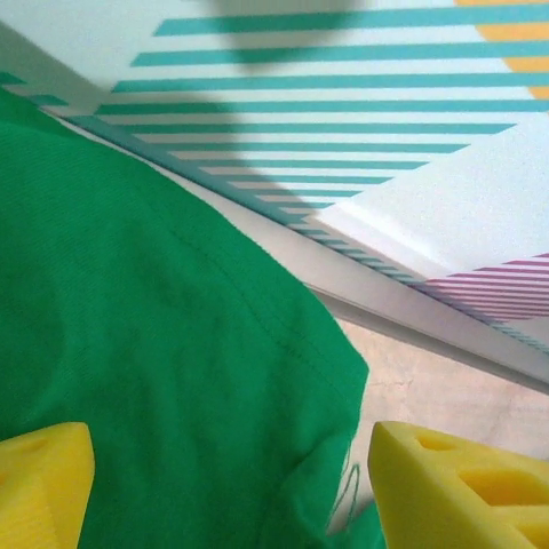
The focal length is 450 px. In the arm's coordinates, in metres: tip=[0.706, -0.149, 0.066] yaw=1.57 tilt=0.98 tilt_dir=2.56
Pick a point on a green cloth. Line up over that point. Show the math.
Green cloth: pixel (52, 285)
Spot straight below the gripper: (161, 442)
Error right in the picture ≈ -0.032 m
Error up in the picture ≈ 0.035 m
Picture right, in the arm's axes = (cos(yaw), sin(yaw)) = (cos(1.57), sin(1.57)) = (0.001, 1.000)
Picture up, in the arm's axes = (-sin(yaw), cos(yaw)) = (-1.000, 0.001)
Move = error right × picture right + error up × picture up = -0.032 × (0.001, 1.000) + 0.035 × (-1.000, 0.001) = (-0.035, -0.032) m
Goal = tip + move = (0.706, -0.149) + (-0.035, -0.032) = (0.671, -0.181) m
Length of the move = √((-0.035)² + (-0.032)²) = 0.047 m
Lined up already (within 0.02 m)? 0.047 ≥ 0.02, so no
